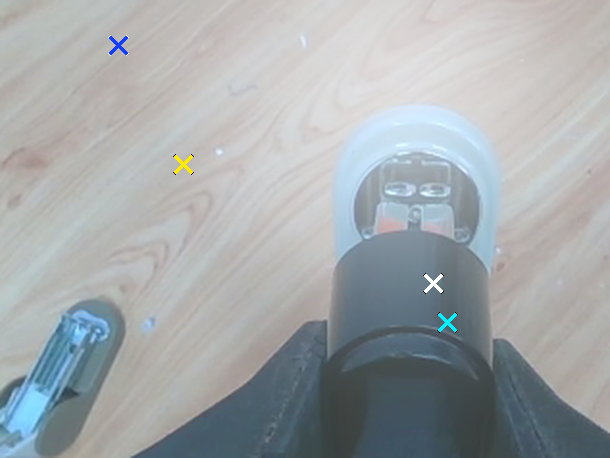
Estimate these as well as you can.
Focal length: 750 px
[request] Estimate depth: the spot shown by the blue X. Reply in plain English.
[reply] Around 38.6 centimeters.
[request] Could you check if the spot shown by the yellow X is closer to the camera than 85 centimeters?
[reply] yep
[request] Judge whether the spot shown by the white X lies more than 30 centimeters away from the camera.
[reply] nope
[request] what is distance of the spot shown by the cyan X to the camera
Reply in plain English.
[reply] Close to 11.1 centimeters.
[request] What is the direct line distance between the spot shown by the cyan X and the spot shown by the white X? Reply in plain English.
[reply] ~0.7 centimeters
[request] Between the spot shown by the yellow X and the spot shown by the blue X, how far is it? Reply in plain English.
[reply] Estimated: 7.5 centimeters.
